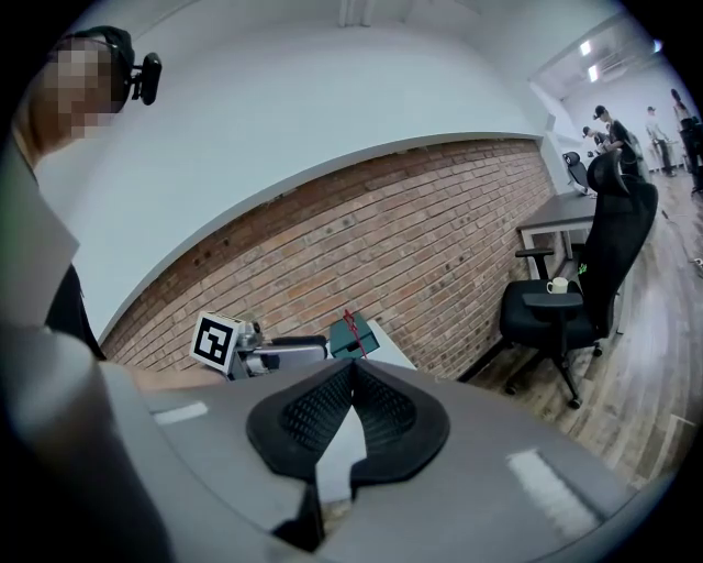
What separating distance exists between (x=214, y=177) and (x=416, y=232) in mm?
929

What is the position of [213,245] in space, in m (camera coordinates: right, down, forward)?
(-0.655, -0.150, 0.625)

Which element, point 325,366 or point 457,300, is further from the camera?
point 457,300

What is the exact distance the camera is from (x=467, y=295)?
842 mm

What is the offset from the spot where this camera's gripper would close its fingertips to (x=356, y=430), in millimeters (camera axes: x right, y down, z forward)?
(10, 250, 154)

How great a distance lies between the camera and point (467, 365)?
35.11 inches

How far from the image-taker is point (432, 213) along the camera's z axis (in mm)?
776

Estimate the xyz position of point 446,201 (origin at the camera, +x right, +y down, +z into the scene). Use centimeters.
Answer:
(49.7, -41.4, 78.6)

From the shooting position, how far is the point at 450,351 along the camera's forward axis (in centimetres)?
85.4

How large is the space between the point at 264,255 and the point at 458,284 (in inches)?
38.96

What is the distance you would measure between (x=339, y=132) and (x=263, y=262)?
2.100ft

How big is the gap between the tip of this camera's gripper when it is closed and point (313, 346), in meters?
0.134

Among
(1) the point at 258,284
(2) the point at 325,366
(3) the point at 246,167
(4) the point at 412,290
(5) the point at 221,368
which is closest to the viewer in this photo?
(2) the point at 325,366

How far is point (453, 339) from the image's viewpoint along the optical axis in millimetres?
849

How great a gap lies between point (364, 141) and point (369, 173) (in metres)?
0.162

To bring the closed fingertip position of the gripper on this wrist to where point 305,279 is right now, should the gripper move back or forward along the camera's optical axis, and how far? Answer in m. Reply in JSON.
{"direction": "forward", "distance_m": 0.597}

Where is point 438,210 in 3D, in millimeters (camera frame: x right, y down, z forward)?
(441, -355, 781)

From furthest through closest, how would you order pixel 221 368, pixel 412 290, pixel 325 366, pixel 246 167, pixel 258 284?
pixel 412 290, pixel 258 284, pixel 246 167, pixel 221 368, pixel 325 366

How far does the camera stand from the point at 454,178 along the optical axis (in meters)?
0.787

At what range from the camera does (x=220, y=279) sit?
2.102ft

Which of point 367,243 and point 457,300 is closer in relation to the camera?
point 367,243

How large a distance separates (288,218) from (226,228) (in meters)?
0.299

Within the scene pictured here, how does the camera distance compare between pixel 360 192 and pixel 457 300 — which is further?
pixel 457 300

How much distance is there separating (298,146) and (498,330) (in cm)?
155.5

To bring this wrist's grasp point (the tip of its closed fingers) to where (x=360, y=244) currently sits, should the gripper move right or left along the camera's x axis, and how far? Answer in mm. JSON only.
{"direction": "right", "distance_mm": 34}

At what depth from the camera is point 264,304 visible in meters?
0.680

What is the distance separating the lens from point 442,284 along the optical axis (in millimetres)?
808
